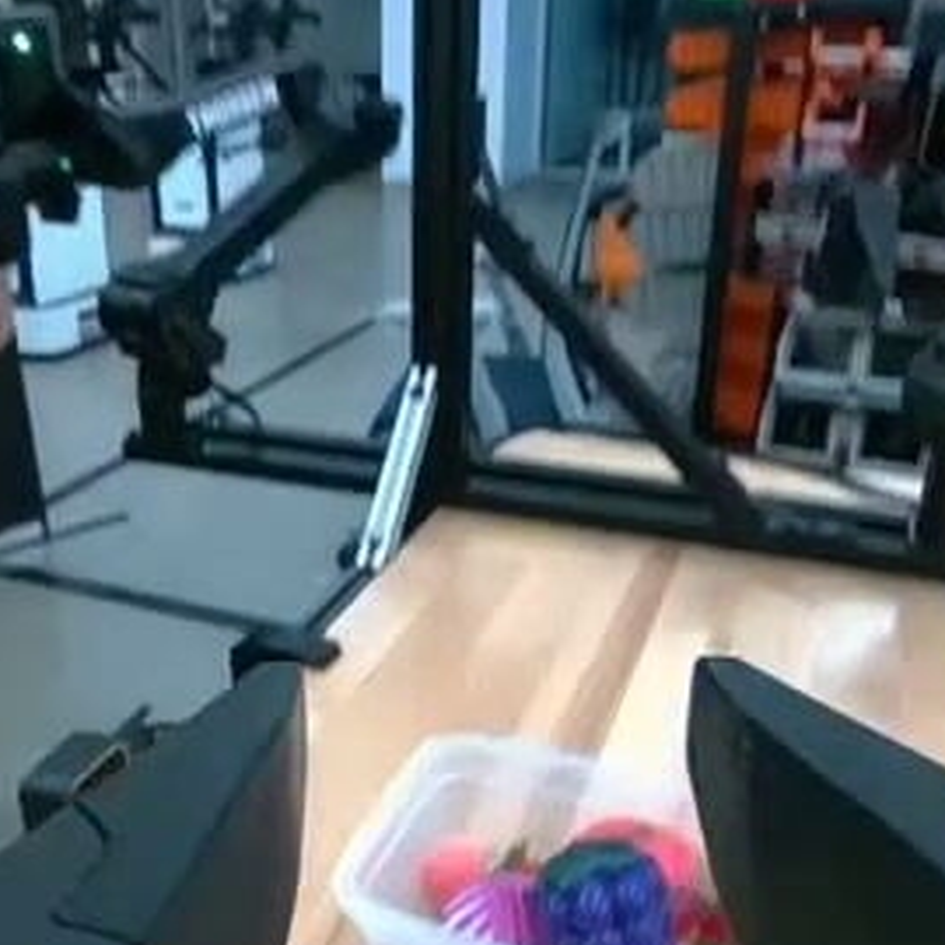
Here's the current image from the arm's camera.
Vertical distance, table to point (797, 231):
0.241 m
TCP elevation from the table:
0.287 m
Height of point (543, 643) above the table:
0.000 m
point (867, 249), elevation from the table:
0.241 m
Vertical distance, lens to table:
0.351 m
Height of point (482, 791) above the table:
0.035 m
